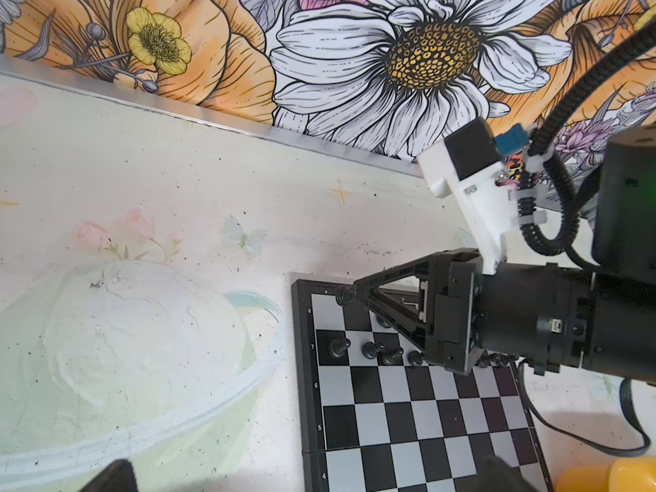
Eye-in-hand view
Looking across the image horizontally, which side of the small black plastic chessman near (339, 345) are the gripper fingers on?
left

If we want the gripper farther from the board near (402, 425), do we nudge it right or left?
left

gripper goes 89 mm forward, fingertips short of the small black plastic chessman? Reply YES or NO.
YES

